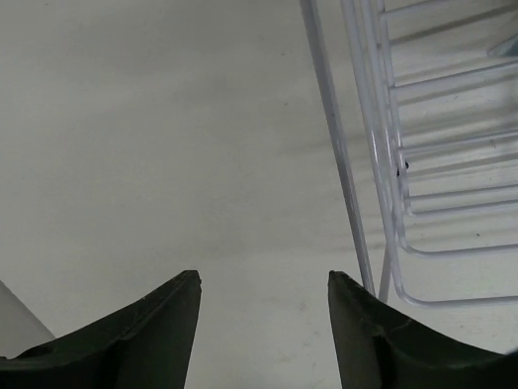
forward reach from the gripper tips to the rack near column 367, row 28: 10.6 cm
the rack lateral offset from jaws: right 4.8 cm
